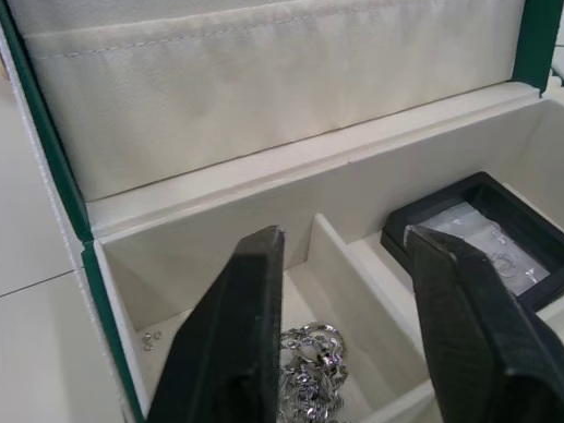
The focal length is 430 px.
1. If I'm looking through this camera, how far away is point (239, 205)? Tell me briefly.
From where the picture was taken, point (239, 205) is about 15.0 cm away.
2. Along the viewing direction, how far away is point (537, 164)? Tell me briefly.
The camera sees point (537, 164) at a depth of 21.5 cm.
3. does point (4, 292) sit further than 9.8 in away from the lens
No.
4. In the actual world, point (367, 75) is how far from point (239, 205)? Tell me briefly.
The Euclidean distance from point (367, 75) to point (239, 205) measures 7.9 cm.
